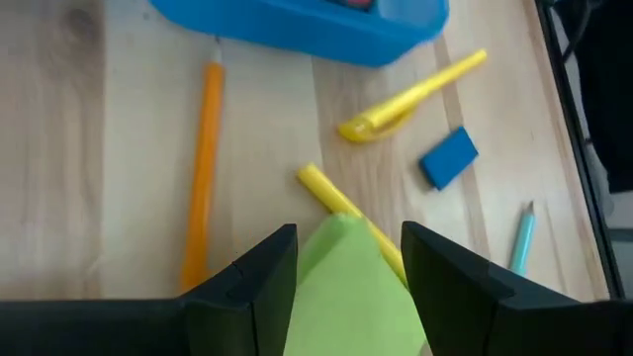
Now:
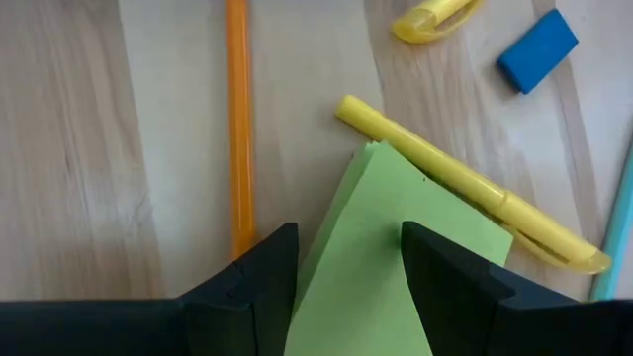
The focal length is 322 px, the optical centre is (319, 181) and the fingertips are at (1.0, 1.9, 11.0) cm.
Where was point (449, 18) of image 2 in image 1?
[383, 125]
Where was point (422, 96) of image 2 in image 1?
[359, 182]
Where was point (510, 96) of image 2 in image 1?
[428, 189]
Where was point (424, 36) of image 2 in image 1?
[363, 136]
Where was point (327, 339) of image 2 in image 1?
out of view
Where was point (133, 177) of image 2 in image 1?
[88, 236]
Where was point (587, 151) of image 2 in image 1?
[484, 235]
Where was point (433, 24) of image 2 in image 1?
[371, 129]
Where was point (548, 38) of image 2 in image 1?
[457, 148]
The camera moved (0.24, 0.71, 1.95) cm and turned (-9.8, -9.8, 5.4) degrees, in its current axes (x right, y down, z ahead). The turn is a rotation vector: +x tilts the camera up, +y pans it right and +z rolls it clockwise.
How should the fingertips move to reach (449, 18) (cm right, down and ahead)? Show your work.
Match in image 1: (383, 125)
Lens distortion: small
Corrected for the turn = (383, 125) rotated by (9.8, 9.8, -5.4) degrees = (439, 52)
Parallax in y = 52 - 18 = 34 px
Pixels from centre = 52 - 181 = -129 px
Depth = (focal length * move down - pixels from centre * move ahead) / parallax = (322 * 0.71 - (-129) * 1.95) / 34 = (228.62 - (-251.55)) / 34 = 480.17 / 34 = 14.1 cm
Right of the camera = (x - centre x) * depth / focal length = (449 - 319) * 14.1 / 322 = 5.7 cm
Down from the camera = (y - centre y) * depth / focal length = (18 - 181) * 14.1 / 322 = -7.1 cm
Offset = (right, down, depth) - fingertips = (5.7, -7.1, 14.1) - (1.0, 1.9, 11.0) = (4.7, -9.0, 3.1) cm
Would the fingertips close on that exact spot? no
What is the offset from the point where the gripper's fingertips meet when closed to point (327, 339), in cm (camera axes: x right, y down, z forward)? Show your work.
Match in image 1: out of view, so can't triangulate
Estimated depth: about 9.8 cm
Right of the camera = (x - centre x) * depth / focal length = (327 - 319) * 9.8 / 322 = 0.2 cm
Down from the camera = (y - centre y) * depth / focal length = (339 - 181) * 9.8 / 322 = 4.8 cm
Offset = (right, down, depth) - fingertips = (0.2, 4.8, 9.8) - (1.0, 1.9, 11.0) = (-0.8, 2.9, -1.2) cm
Would the fingertips close on that exact spot? no
